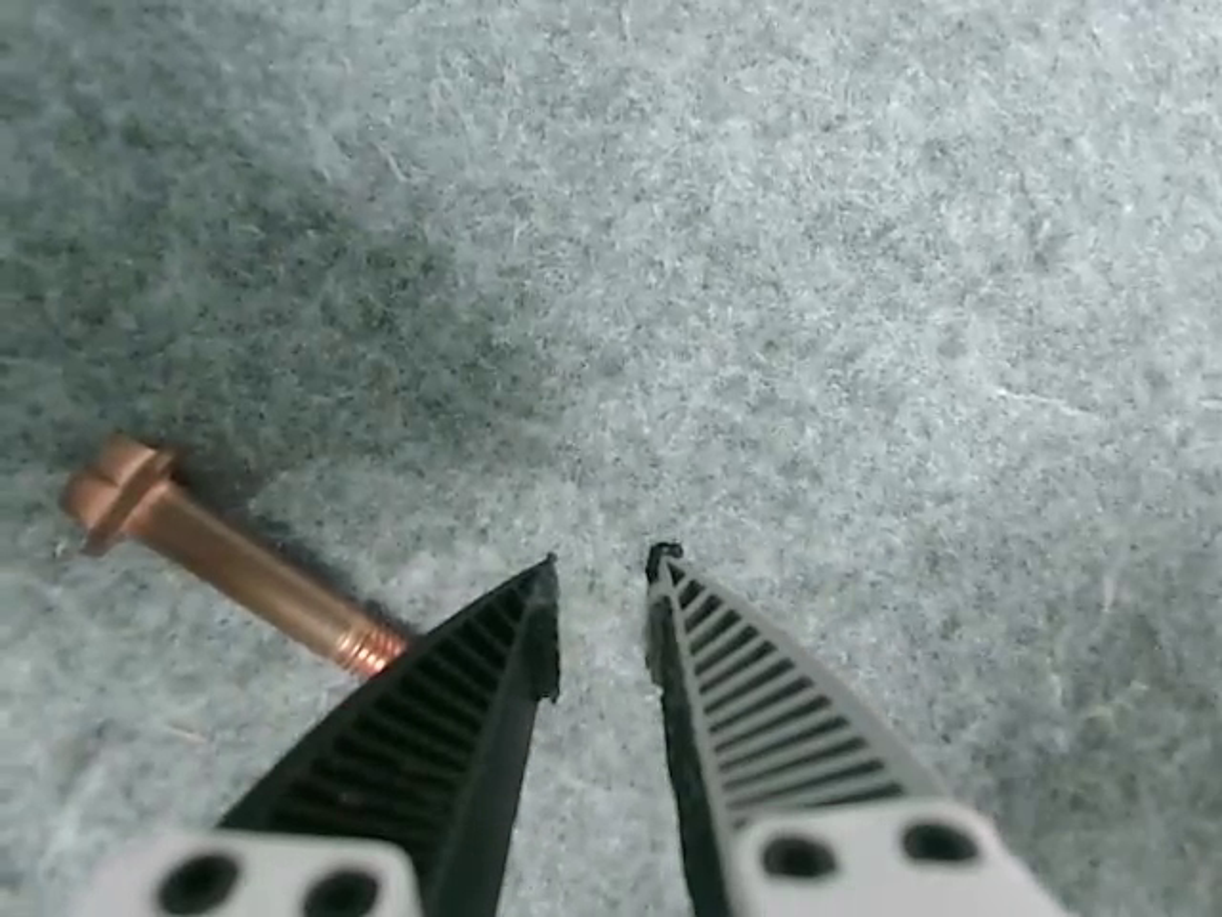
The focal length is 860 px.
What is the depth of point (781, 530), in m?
0.171
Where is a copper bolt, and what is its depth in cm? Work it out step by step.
Location: (212, 554)
Edges: (73, 476), (391, 621)
Size in the image = √((391 - 73)² + (621 - 476)²) = 349 px
True size ≈ 5.2 cm
Depth = focal length · true size / size in the image = 860 · 5.2 / 349 = 12.8 cm
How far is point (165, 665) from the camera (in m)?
0.136
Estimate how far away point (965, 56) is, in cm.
19.9
